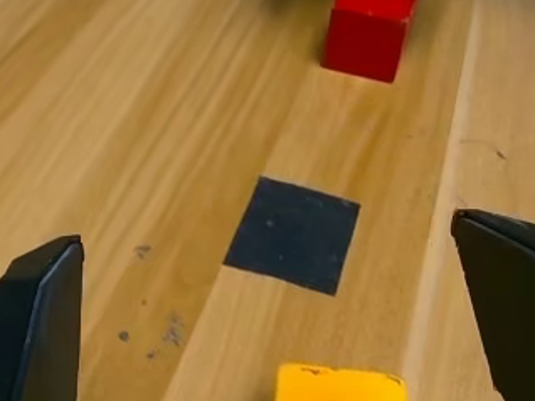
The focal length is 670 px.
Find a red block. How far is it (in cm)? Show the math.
Location: (374, 5)
Opposite edges: (332, 15), (406, 33)
Span in the image = √((406 - 332)² + (33 - 15)²) = 76 px
True span ≈ 3.8 cm
Distance = focal length × true span / span in the image = 670 × 3.8 / 76 = 33.5 cm
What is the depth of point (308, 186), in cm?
31.2
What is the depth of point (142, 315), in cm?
26.8
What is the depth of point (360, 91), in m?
0.355
